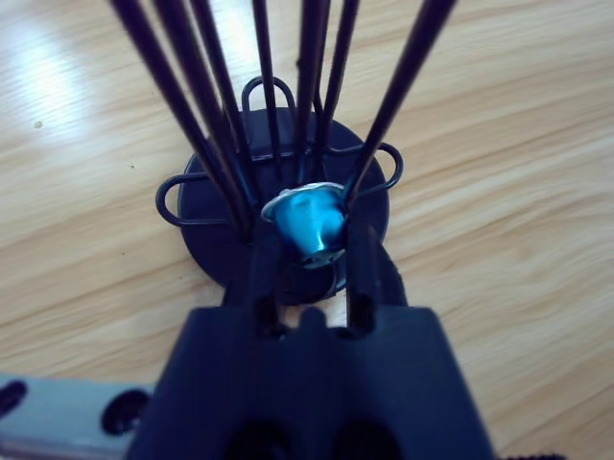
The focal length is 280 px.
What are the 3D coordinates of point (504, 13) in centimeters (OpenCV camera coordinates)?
(13.9, -16.9, 20.3)

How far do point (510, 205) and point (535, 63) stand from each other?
113mm

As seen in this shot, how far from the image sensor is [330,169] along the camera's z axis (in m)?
0.153

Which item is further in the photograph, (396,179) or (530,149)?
(530,149)

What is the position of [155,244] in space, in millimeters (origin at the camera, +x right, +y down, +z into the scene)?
(-83, 1, 148)

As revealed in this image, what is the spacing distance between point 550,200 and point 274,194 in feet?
0.538

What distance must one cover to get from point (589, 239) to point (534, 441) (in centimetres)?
11.8

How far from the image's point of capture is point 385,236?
15.3cm

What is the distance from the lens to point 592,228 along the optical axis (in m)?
0.168

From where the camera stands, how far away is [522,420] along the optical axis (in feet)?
0.460

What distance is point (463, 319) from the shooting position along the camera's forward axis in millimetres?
150

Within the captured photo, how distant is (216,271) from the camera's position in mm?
140

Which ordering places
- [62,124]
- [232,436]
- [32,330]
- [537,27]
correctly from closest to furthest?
[232,436], [32,330], [62,124], [537,27]

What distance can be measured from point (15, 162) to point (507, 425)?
0.295 m

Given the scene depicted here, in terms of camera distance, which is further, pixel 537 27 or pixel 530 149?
pixel 537 27

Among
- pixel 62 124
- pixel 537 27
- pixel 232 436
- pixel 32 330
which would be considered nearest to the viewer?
pixel 232 436

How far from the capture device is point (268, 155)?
0.500ft

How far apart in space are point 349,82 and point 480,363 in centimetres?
17.8

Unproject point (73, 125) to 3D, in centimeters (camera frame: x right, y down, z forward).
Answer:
(-13.8, -6.8, 16.0)

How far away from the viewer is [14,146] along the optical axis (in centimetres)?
15.5

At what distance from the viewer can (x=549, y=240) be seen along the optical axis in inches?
6.46

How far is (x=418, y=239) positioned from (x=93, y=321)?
17.2 centimetres

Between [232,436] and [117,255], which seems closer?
[232,436]
